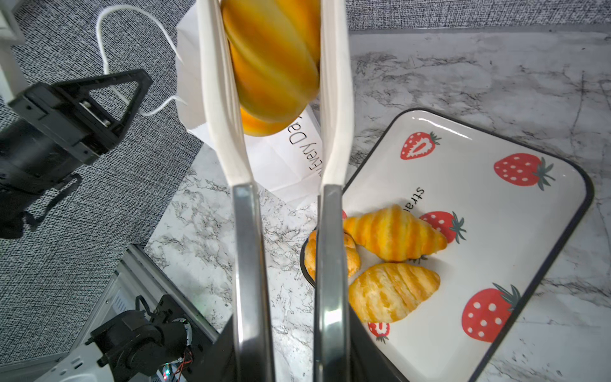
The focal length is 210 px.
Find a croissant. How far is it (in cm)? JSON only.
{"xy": [389, 231], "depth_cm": 31.2}
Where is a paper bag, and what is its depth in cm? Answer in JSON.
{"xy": [285, 155], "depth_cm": 27.4}
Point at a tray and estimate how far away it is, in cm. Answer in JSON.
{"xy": [459, 175], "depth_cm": 34.4}
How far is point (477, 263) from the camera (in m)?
0.299
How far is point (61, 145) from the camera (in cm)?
18.5
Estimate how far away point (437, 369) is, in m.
0.279
